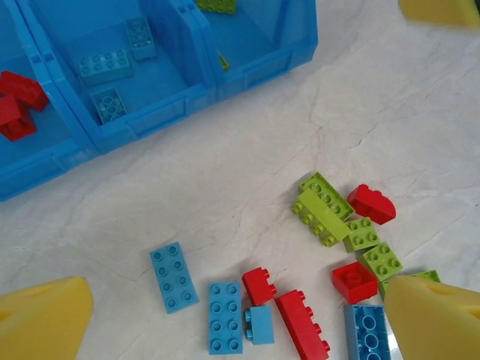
To increase the gap between the red lego at [369, 202] and the light blue brick at [259, 331] by moving only the red lego at [369, 202], do I sweep it right or left in the image? Format: JSON
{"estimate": "right"}
Swiping on a touchscreen showing this image from the red lego at [369, 202] straight over to the light blue brick at [259, 331], would the swipe go left or right? Format: JSON
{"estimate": "left"}
